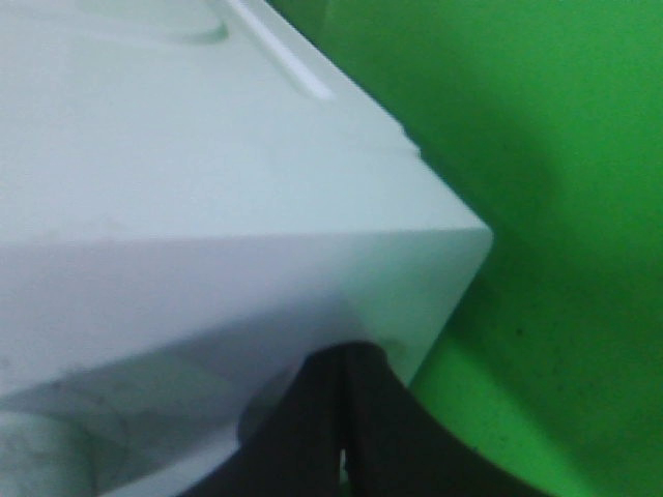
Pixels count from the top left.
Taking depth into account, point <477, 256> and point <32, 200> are 8.4 centimetres apart.
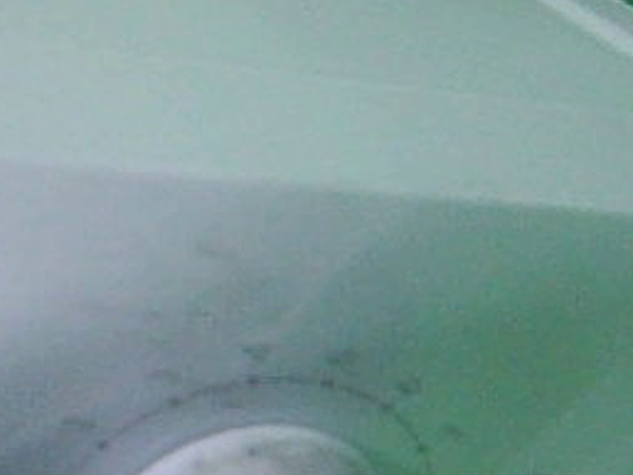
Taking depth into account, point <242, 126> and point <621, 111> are 6.5 centimetres apart.
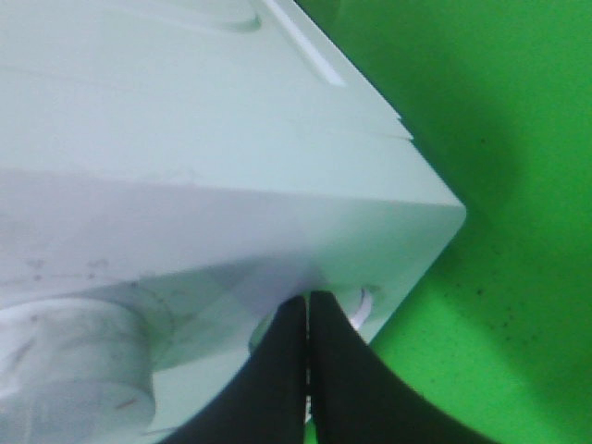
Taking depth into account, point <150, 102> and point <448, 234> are 7.9 centimetres apart.
